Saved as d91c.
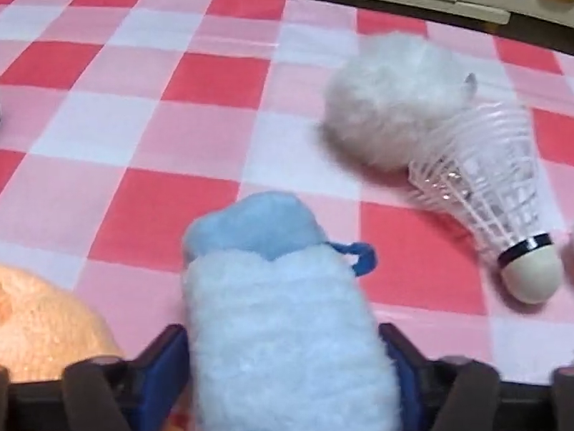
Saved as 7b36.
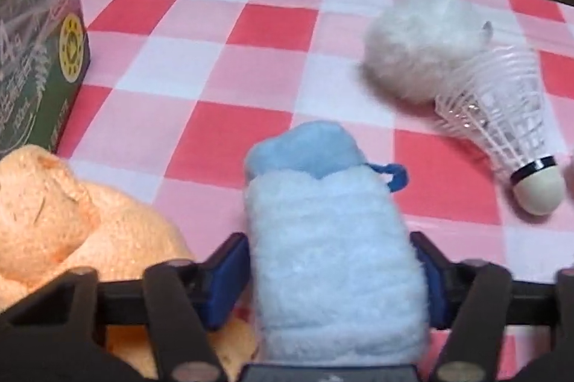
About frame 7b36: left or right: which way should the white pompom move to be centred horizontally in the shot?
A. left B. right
A.
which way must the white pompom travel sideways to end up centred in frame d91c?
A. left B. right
A.
